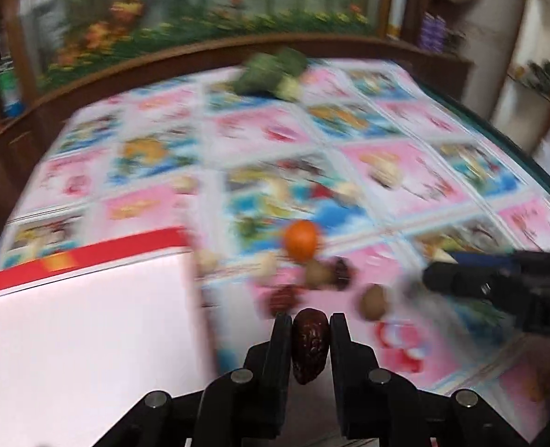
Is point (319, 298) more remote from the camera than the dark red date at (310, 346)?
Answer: yes
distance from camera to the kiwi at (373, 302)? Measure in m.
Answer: roughly 0.179 m
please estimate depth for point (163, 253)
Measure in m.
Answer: roughly 0.226 m
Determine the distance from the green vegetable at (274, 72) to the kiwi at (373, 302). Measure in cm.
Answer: roughly 40.3 cm
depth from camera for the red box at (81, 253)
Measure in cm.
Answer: roughly 20.1 cm
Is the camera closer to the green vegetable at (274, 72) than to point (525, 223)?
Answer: no
